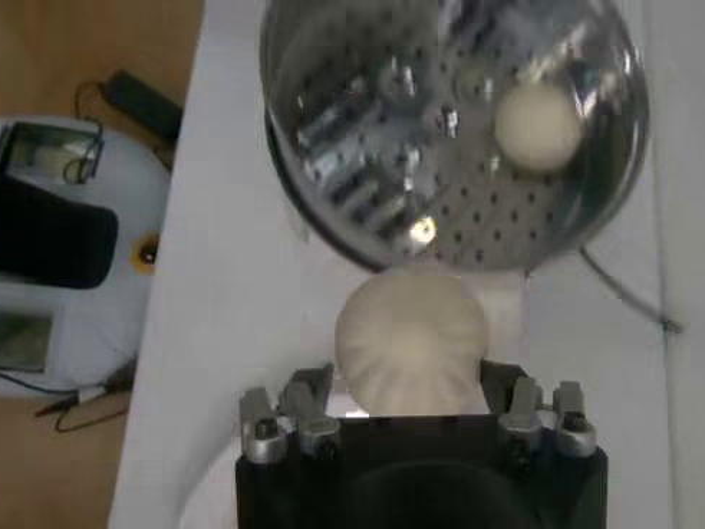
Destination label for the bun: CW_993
Query: Along the camera's optical axis, how much farther is the surface at (368, 258) than the bun seen at (411, 334), in metres? Tell me briefly.
Result: Approximately 0.124 m.
Query: Can you tell if the surface at (326, 194) is more than 0.8 m away from the camera?
Result: no
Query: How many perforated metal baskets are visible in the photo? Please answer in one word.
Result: One
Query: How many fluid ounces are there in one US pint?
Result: 16 US fluid ounces
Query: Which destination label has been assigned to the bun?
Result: The destination label assigned to the bun is CW_993.
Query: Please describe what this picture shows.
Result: A black gripper is positioned at a pale, pleated bun beside a shiny perforated metal basket that has another pale, round item inside it.
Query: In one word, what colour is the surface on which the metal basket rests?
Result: White
